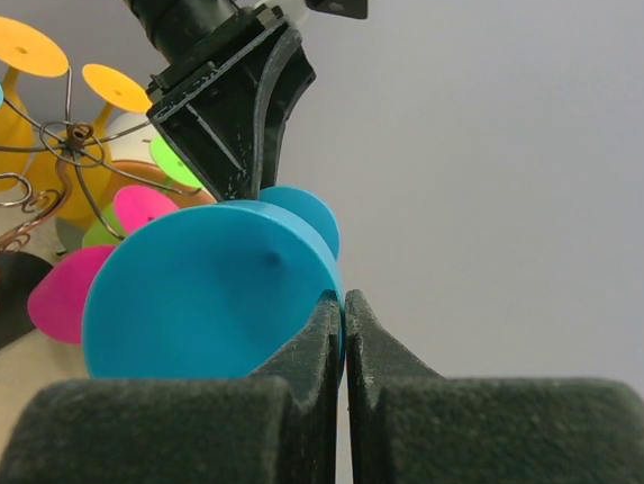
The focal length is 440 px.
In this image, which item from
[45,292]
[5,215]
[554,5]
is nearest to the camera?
[45,292]

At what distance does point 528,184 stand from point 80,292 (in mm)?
583

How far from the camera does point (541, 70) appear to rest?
0.619m

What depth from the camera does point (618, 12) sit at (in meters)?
0.567

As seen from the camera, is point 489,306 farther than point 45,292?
Yes

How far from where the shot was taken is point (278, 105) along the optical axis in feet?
1.023

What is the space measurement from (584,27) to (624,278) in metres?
0.347

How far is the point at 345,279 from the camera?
0.799 m

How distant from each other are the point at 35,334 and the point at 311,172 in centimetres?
50.6

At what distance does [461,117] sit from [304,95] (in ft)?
1.026

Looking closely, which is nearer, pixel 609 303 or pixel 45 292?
pixel 45 292

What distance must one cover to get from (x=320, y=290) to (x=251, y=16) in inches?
7.23

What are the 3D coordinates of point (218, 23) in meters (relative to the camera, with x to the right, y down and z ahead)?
(-0.063, -0.133, 0.273)

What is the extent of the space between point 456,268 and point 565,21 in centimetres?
38.3

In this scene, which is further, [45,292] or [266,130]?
[45,292]

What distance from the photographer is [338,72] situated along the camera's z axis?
80.8cm

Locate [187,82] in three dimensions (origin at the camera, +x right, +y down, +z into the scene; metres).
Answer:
(-0.077, -0.091, 0.258)

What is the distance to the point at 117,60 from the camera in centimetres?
86.5

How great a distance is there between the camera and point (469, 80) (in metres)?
0.677

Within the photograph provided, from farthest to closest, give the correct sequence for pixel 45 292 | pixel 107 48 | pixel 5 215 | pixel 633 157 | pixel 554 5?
pixel 107 48 > pixel 5 215 > pixel 554 5 > pixel 633 157 > pixel 45 292

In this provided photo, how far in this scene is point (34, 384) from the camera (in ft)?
1.880

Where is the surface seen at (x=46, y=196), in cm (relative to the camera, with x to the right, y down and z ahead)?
(-29.1, -4.8, 47.9)

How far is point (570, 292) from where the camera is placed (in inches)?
23.45
